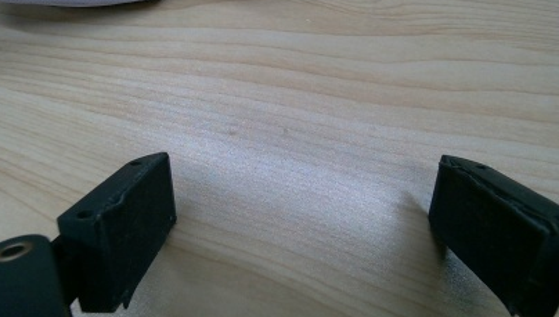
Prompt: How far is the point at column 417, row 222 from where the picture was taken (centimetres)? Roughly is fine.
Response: 10 cm.

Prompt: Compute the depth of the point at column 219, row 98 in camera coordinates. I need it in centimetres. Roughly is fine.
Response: 12 cm.

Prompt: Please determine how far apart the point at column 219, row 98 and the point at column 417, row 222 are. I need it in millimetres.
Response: 85 mm.

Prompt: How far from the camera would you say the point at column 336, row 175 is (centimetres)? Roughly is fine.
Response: 11 cm.

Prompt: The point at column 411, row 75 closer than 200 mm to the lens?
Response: Yes.

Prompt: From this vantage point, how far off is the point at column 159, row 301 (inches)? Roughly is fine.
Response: 3 in.

